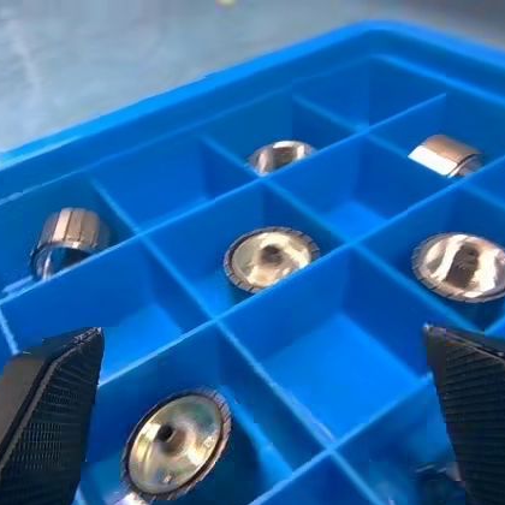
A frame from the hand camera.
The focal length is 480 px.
For the roller, the width is 3.4 cm.
The z-distance from the camera to the roller is 13.4 cm.
